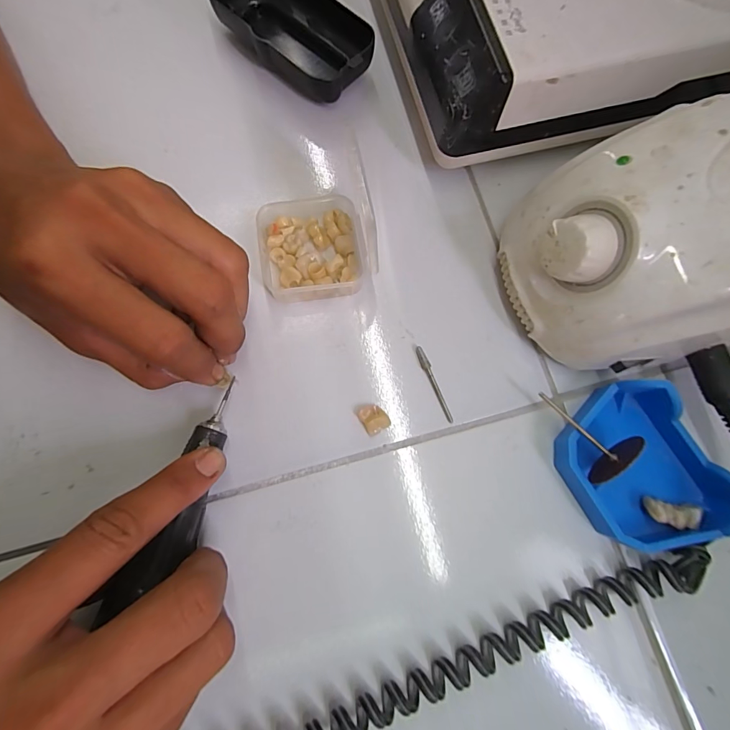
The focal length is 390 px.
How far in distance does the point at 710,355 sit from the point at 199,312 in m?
0.233

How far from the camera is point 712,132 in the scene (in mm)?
154

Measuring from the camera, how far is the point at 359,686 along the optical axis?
0.179 meters

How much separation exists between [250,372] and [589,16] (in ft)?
0.783

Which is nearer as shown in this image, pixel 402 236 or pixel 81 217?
pixel 81 217

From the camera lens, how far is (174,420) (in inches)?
8.13

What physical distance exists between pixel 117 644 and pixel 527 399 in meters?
0.200

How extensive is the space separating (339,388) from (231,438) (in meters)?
0.062

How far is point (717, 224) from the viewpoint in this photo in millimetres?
148

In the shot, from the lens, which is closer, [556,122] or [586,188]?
[586,188]

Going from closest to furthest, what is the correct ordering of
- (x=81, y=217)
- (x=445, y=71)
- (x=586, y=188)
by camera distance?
(x=81, y=217) < (x=586, y=188) < (x=445, y=71)

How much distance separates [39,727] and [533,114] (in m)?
0.297

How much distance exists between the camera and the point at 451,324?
220mm

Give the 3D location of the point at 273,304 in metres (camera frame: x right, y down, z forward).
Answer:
(-0.052, -0.034, 0.222)

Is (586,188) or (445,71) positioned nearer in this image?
(586,188)

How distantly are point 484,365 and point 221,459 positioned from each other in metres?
0.144

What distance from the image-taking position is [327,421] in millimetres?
209

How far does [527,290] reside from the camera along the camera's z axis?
196 millimetres

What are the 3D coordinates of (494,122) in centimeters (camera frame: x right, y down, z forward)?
(6.5, -12.1, 19.5)

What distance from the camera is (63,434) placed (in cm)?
20.6

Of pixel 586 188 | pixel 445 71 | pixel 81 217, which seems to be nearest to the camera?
pixel 81 217

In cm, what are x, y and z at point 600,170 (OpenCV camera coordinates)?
(10.2, -8.5, 16.9)

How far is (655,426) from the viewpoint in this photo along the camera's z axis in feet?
0.669
